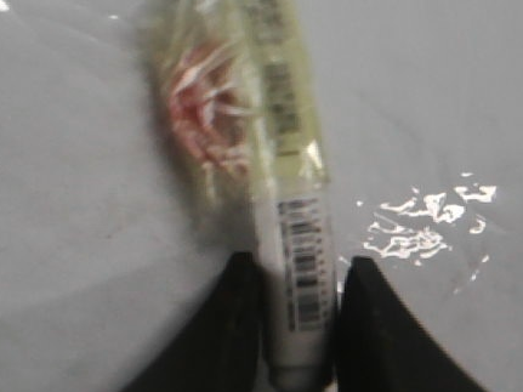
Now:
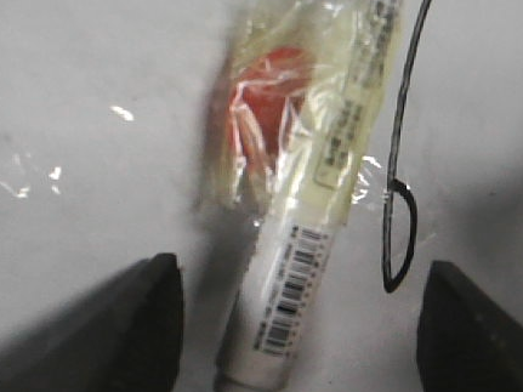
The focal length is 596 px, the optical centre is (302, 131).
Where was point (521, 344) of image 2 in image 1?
on the gripper
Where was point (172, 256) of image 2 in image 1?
on the gripper
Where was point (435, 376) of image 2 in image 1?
on the gripper
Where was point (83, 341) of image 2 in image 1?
on the gripper
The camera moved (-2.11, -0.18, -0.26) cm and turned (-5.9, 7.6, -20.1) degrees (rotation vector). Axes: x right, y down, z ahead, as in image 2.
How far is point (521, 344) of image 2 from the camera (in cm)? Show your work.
In image 1: it moves with the camera, so can't triangulate
Depth: about 8.5 cm
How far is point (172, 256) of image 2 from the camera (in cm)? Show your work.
In image 1: it moves with the camera, so can't triangulate
Depth: about 11.1 cm
